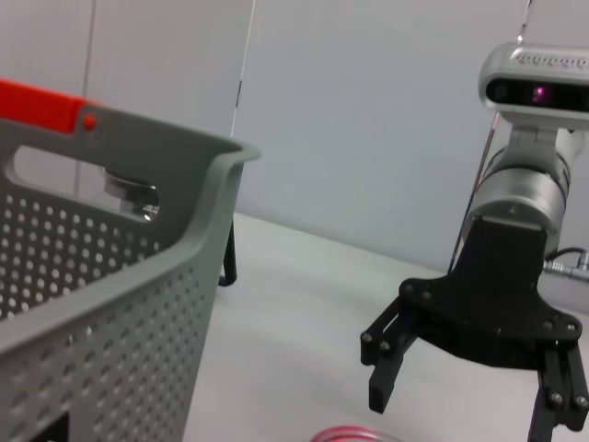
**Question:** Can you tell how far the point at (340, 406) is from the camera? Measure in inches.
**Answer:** 16.7 inches

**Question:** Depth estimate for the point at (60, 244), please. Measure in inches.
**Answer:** 14.4 inches

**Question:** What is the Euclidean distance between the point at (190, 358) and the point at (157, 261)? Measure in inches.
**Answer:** 3.7 inches

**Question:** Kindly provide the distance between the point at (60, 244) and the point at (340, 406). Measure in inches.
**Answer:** 9.1 inches

